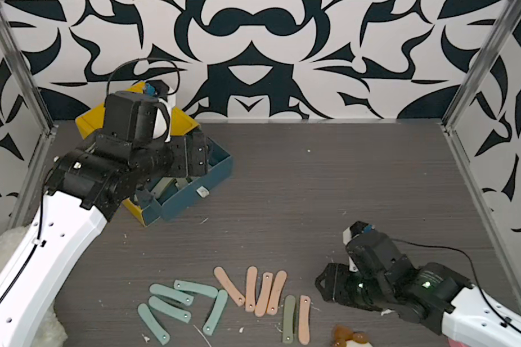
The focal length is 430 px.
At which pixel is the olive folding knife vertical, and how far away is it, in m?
(288, 334), 0.853 m
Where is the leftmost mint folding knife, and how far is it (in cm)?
(163, 337), 84.7 cm
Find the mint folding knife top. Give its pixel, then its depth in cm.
(210, 292), 90.8 cm
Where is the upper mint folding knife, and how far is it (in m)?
(157, 289), 0.907 m
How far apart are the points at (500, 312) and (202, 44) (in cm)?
84.3
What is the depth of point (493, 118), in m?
1.086
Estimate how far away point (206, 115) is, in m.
1.256
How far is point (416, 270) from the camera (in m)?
0.627
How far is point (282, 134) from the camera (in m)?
1.228
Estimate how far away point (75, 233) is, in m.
0.454
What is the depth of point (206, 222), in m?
1.028
